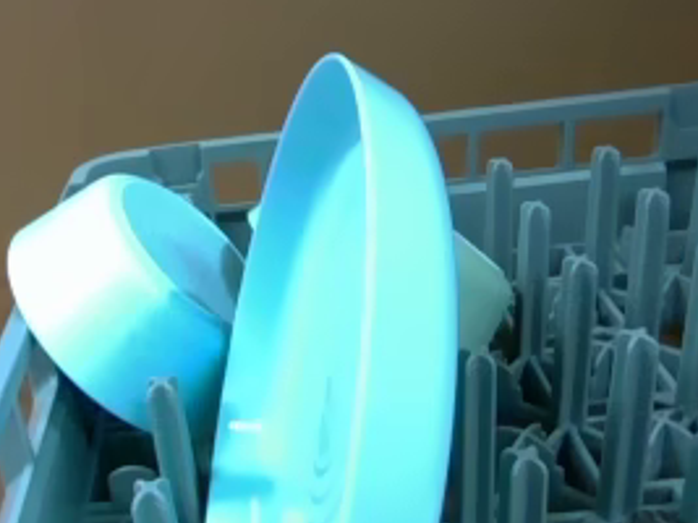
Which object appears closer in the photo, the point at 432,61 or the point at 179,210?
the point at 179,210

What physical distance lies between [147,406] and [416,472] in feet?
0.620

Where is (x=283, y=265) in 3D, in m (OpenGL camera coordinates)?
(-0.024, -0.001, -0.299)

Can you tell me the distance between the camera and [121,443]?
0.360 metres

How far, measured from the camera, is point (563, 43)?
1.909 feet

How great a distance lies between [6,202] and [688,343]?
461 mm

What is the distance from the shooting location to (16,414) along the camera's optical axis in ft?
0.902

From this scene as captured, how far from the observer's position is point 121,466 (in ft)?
1.175

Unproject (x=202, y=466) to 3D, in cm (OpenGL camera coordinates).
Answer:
(-5.5, -7.7, -31.5)

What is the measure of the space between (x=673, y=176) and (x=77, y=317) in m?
0.346

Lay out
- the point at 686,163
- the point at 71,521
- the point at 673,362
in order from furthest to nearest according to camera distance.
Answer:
the point at 686,163
the point at 673,362
the point at 71,521

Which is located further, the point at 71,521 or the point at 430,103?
the point at 430,103

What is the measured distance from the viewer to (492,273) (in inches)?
14.10

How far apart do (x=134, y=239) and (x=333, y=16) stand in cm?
30.3

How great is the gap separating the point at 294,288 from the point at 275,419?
0.047 m

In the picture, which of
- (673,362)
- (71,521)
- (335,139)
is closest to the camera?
(335,139)

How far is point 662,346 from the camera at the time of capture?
0.416 m

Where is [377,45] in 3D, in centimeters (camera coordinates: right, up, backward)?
(1.7, 14.4, -57.1)

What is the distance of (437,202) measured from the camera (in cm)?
16.1

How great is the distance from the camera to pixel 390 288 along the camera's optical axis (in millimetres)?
148

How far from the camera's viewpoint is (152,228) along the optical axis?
1.062 feet

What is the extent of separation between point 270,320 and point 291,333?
0.43 inches

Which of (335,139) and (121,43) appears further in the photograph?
(121,43)
